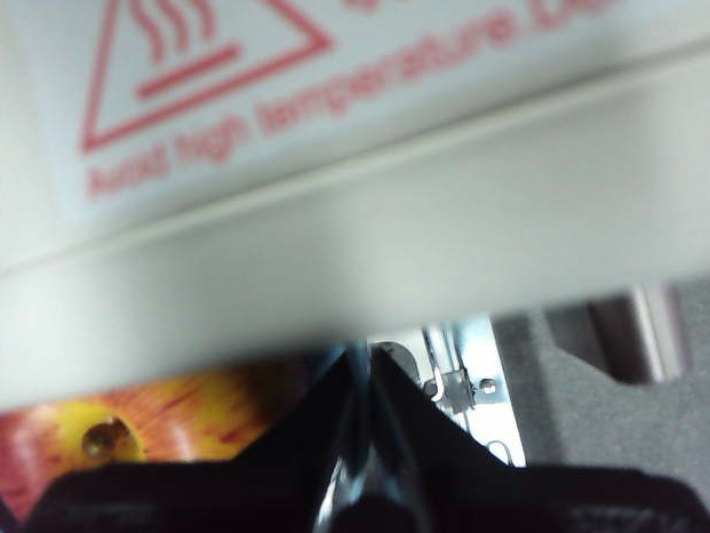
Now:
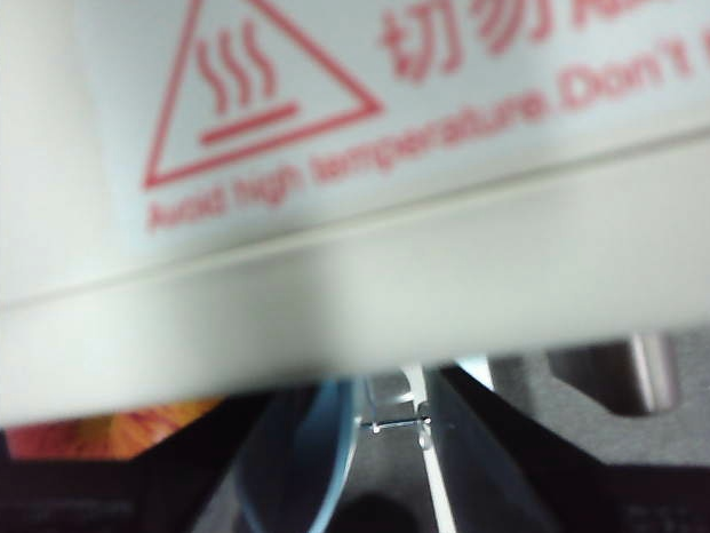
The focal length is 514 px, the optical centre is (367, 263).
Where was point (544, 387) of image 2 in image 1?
[554, 360]
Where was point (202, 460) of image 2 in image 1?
on the gripper
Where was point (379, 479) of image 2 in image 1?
hidden
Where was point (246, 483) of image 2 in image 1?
on the gripper
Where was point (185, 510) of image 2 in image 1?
on the gripper
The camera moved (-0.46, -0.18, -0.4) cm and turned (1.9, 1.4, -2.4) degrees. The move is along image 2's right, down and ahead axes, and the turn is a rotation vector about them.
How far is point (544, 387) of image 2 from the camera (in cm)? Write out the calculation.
Same point in image 1: (554, 360)
Lens distortion: small
With the camera's turn undone = (554, 360) rotated by (-1.9, -1.4, 2.4) degrees = (537, 384)
Disparity in x = 537 − 544 = -7 px, too small to triangulate
Depth by eye ≈ 23.2 cm
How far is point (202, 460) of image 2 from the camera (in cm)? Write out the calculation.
Same point in image 1: it moves with the camera, so can't triangulate
Depth by eye ≈ 7.8 cm
